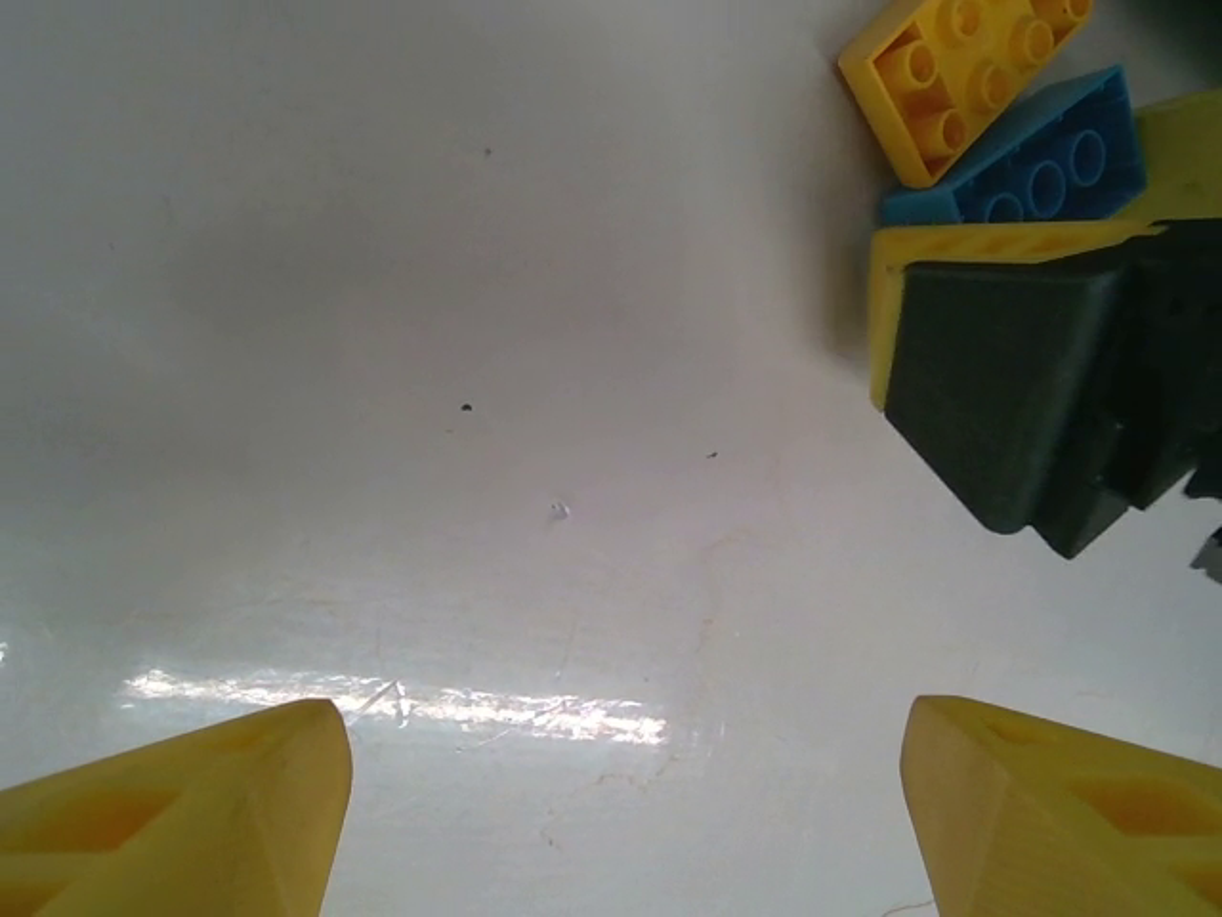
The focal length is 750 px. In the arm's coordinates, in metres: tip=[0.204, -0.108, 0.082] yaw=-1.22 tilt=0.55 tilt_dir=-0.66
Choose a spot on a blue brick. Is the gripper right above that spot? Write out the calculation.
Blue brick: at (1058, 157)
Going straight down, the gripper lands at: (469, 581)
Error right in the picture ≈ 0.138 m
Error up in the picture ≈ 0.088 m
Picture right, in the arm's axes = (cos(yaw), sin(yaw)) = (cos(-1.22), sin(-1.22)) = (0.344, -0.939)
Picture up, in the arm's axes = (-sin(yaw), cos(yaw)) = (0.939, 0.344)
Move = error right × picture right + error up × picture up = 0.138 × (0.344, -0.939) + 0.088 × (0.939, 0.344) = (0.130, -0.099) m
Target = tip + move = (0.204, -0.108) + (0.130, -0.099) = (0.334, -0.207) m
Distance to move = √(0.130² + (-0.099)²) = 0.163 m
Lined up (within 0.02 m)? 0.163 ≥ 0.02, so no
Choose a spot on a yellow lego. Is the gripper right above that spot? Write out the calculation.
Yellow lego: at (936, 67)
Going straight down, the gripper lands at: (469, 581)
Error right in the picture ≈ 0.096 m
Error up in the picture ≈ 0.103 m
Picture right, in the arm's axes = (cos(yaw), sin(yaw)) = (cos(-1.22), sin(-1.22)) = (0.344, -0.939)
Picture up, in the arm's axes = (-sin(yaw), cos(yaw)) = (0.939, 0.344)
Move = error right × picture right + error up × picture up = 0.096 × (0.344, -0.939) + 0.103 × (0.939, 0.344) = (0.130, -0.055) m
Target = tip + move = (0.204, -0.108) + (0.130, -0.055) = (0.334, -0.163) m
Distance to move = √(0.130² + (-0.055)²) = 0.141 m
Lined up (within 0.02 m)? 0.141 ≥ 0.02, so no
